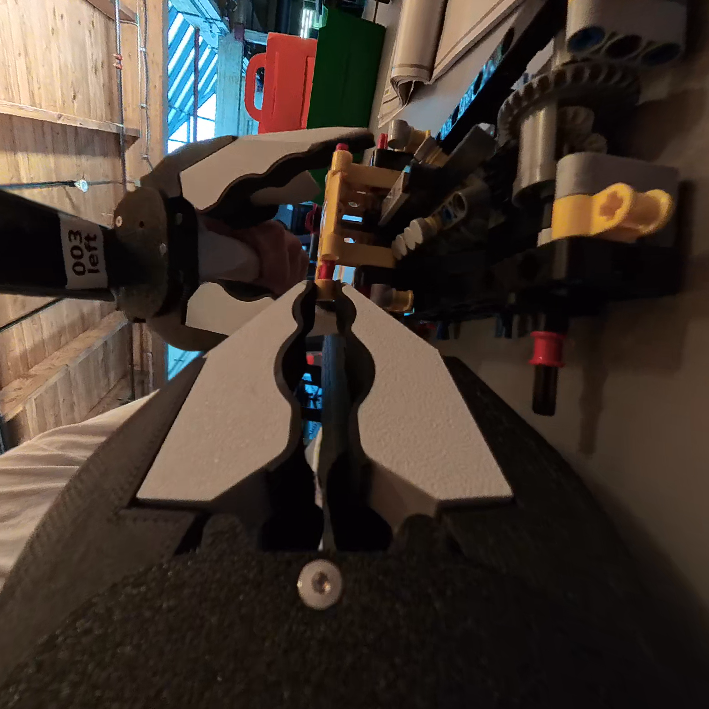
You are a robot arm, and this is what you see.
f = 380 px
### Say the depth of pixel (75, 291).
18.7 centimeters

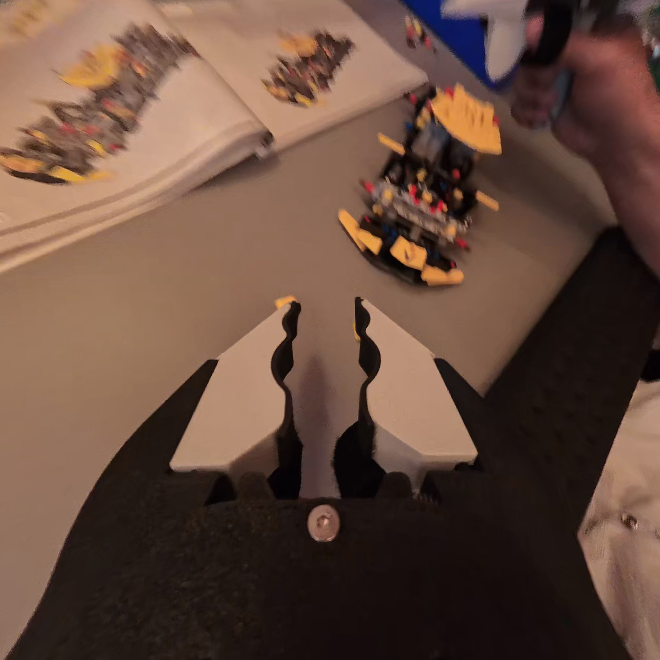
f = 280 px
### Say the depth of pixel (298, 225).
23.0 centimeters

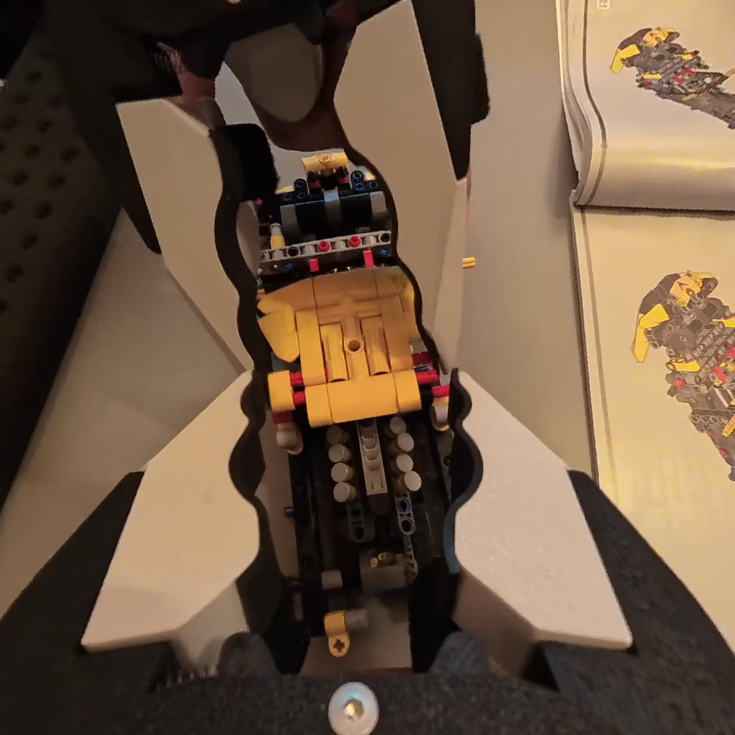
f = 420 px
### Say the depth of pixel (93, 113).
12.3 centimeters

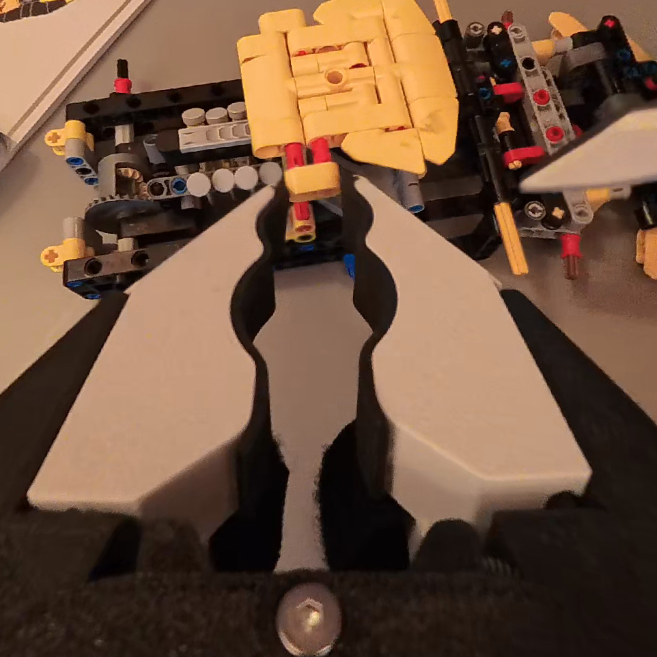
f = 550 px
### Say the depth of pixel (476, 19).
23.2 centimeters

